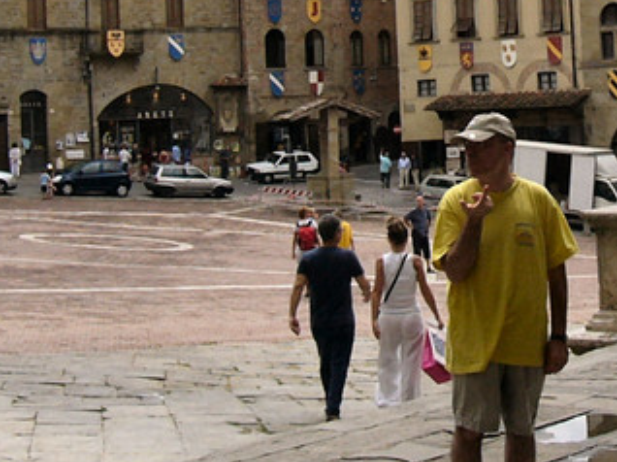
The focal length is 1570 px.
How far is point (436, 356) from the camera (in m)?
13.830
